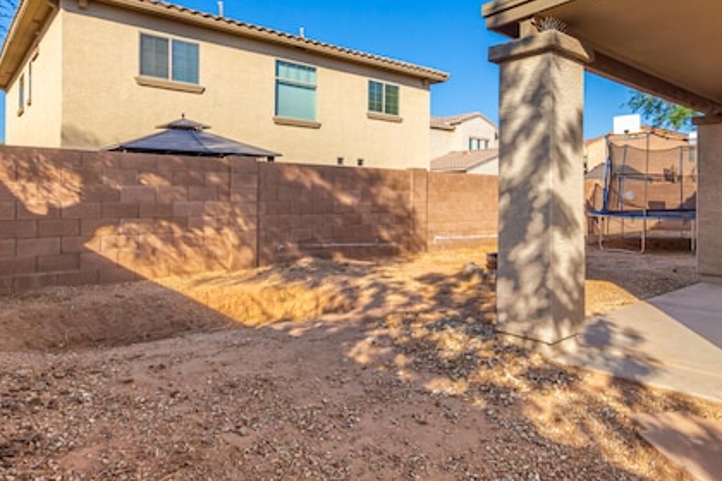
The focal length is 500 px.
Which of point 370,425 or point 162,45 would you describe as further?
point 162,45

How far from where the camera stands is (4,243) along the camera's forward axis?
208 inches

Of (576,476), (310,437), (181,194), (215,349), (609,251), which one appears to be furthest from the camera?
(609,251)

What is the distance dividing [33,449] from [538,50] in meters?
3.28

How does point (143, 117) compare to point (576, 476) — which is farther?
point (143, 117)

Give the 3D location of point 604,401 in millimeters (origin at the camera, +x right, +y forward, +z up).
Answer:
(1299, 2570, -850)

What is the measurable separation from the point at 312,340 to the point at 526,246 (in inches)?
69.2

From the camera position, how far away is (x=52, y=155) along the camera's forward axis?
5453mm

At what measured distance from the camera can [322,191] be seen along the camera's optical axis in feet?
24.2

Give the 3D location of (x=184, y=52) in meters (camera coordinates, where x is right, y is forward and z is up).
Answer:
(-3.21, 9.49, 3.54)

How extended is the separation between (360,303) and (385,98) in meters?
8.22

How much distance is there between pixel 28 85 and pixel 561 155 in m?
11.5

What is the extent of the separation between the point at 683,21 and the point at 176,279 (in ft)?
18.7

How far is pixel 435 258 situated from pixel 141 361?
5395mm

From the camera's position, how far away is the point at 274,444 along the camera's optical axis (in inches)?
91.3

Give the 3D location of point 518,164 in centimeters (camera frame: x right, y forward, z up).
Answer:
(107, 320, 52)

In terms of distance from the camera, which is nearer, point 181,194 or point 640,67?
point 640,67

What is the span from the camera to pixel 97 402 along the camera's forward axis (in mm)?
2838

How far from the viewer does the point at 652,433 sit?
7.28ft

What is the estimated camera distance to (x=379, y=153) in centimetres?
1222

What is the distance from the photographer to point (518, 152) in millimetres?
3193

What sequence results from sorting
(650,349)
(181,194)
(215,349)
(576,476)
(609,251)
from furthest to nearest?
1. (609,251)
2. (181,194)
3. (215,349)
4. (650,349)
5. (576,476)

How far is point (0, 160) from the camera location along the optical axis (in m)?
5.17
